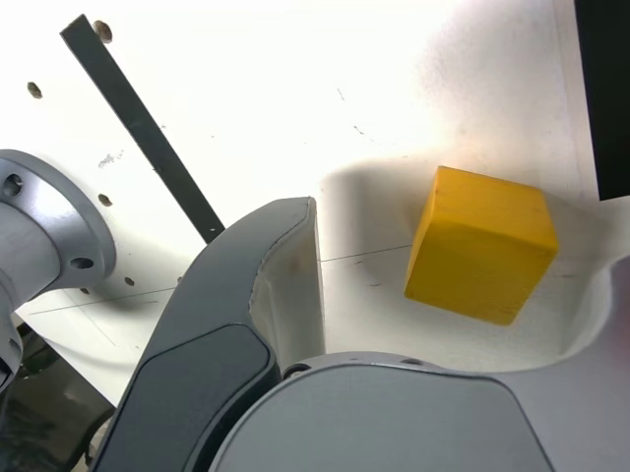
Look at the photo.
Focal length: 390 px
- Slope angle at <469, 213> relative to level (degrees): 87
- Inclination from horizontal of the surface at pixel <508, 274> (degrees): 6
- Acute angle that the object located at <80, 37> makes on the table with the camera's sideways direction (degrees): 62
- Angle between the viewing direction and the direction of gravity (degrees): 40
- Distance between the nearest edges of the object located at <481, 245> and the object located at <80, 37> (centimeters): 11.0
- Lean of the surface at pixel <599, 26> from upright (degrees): 90
